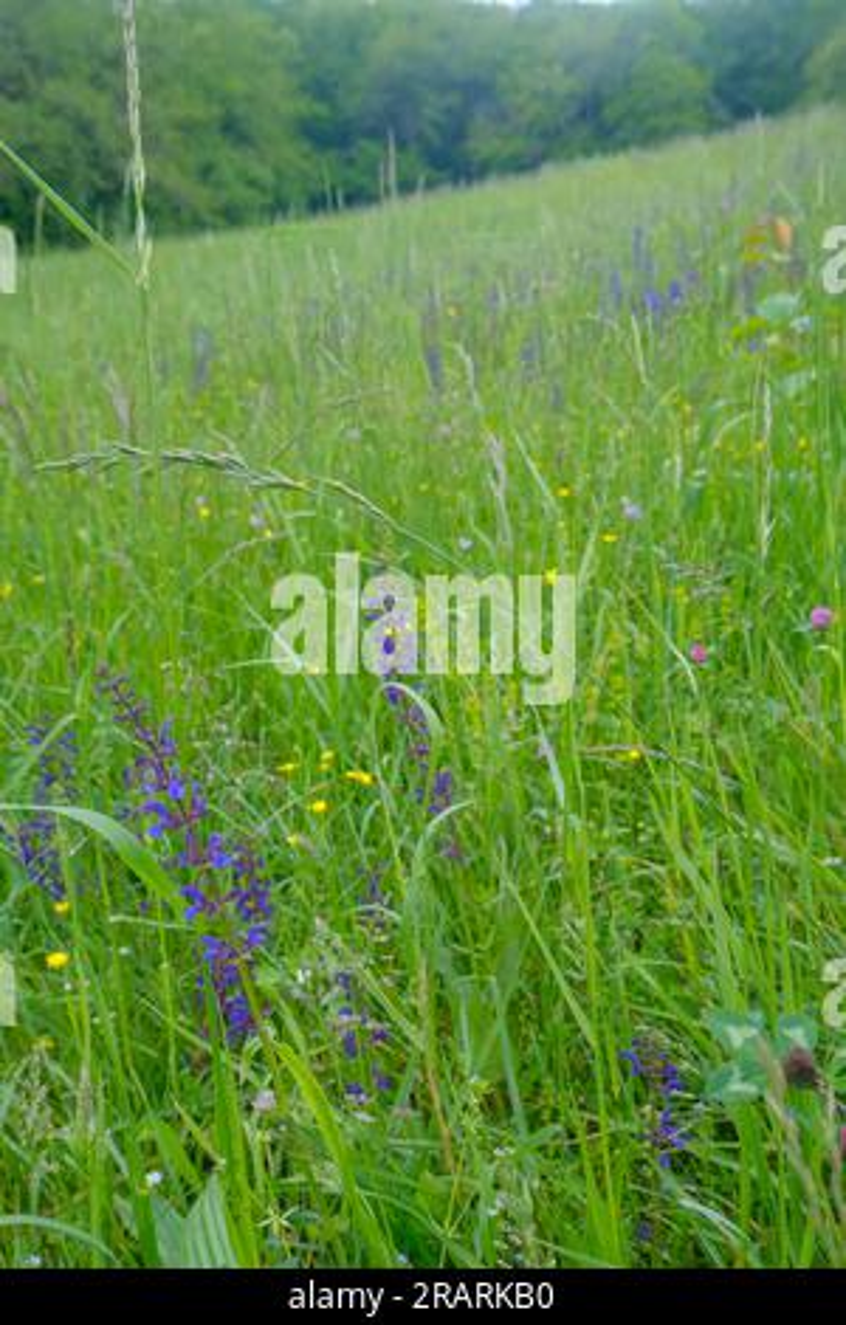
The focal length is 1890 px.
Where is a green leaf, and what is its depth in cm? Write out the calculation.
Pixel: (210, 1233)
Endpoints: (210, 1267), (212, 1174)
Size in pixels = sqrt((212 - 210)^2 + (1267 - 1174)^2) = 93 px
Actual size ≈ 6.0 cm
Depth = focal length * actual size / size in pixels = 1890 * 6.0 / 93 = 121.9 cm
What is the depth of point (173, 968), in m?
1.60
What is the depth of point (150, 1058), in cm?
152.3
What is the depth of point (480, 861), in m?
1.65
